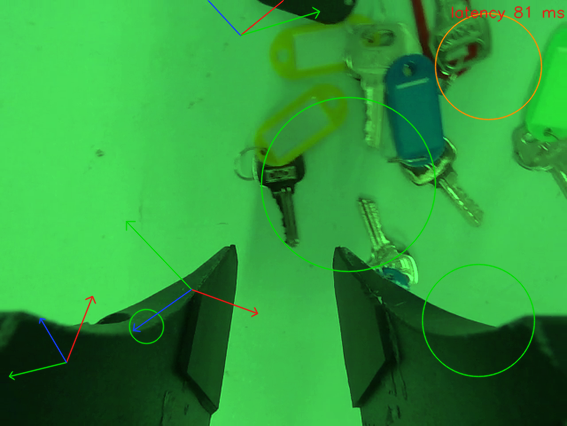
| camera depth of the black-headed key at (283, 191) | 6.8 in |
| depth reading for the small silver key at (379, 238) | 6.9 in |
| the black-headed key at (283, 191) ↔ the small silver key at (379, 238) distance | 2.1 in |
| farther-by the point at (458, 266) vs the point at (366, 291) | 3.2 in |
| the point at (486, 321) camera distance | 7.2 in |
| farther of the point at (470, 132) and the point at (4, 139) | the point at (4, 139) |
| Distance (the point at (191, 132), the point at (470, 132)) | 5.3 in |
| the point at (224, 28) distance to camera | 6.3 in |
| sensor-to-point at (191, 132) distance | 6.8 in |
